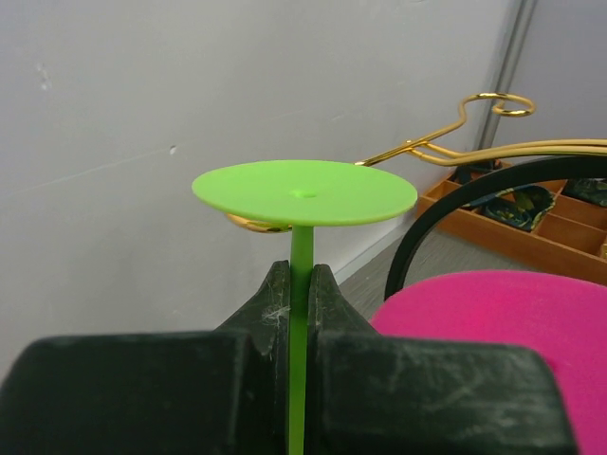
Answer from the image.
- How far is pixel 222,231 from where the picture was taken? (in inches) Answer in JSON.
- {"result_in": 13.4}
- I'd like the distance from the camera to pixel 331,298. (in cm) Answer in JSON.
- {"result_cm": 10.5}
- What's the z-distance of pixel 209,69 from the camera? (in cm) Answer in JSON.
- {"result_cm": 27.0}
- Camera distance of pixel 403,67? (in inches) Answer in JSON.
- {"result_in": 18.3}
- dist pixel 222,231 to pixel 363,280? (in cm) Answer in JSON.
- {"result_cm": 23.6}
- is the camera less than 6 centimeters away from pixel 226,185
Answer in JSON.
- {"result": false}
